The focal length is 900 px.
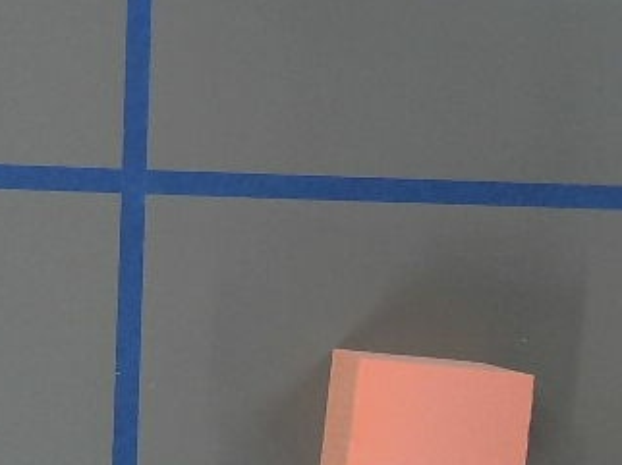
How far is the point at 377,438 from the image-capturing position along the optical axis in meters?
0.305

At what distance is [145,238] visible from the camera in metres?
0.362

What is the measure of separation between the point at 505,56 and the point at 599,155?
0.056m

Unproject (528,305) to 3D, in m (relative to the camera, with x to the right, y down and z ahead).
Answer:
(0.089, 0.031, 0.380)

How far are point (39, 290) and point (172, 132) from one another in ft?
0.278

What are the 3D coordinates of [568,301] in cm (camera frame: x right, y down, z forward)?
(10.6, 2.9, 38.2)

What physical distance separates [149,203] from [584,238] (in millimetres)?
180

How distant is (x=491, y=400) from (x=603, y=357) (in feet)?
0.306

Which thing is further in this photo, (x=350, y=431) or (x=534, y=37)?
(x=534, y=37)

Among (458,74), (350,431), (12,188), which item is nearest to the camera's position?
(350,431)

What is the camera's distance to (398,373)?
30.8 cm

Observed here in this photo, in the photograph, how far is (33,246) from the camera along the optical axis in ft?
1.170

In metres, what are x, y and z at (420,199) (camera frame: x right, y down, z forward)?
(0.044, -0.013, 0.376)

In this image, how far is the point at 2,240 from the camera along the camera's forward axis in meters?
0.355

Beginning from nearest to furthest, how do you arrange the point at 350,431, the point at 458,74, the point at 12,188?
1. the point at 350,431
2. the point at 12,188
3. the point at 458,74

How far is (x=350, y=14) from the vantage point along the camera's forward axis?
377 mm

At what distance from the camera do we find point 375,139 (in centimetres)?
37.6

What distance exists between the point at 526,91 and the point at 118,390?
0.208 metres

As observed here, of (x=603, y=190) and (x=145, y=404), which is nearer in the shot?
(x=145, y=404)

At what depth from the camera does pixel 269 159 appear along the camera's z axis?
370 mm

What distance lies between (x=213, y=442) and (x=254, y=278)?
70mm

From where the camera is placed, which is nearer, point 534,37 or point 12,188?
point 12,188

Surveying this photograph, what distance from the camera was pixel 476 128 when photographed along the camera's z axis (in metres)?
0.381
